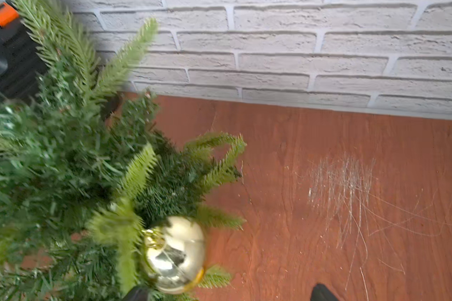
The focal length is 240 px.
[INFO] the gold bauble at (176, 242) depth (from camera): 173mm
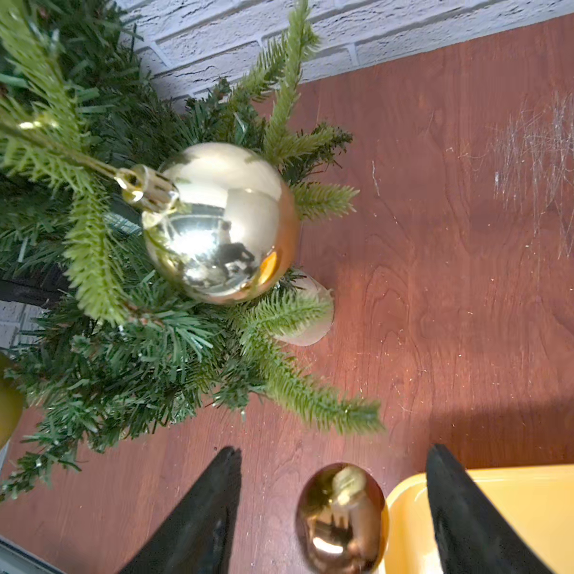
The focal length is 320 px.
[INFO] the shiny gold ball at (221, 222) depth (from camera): 106mm
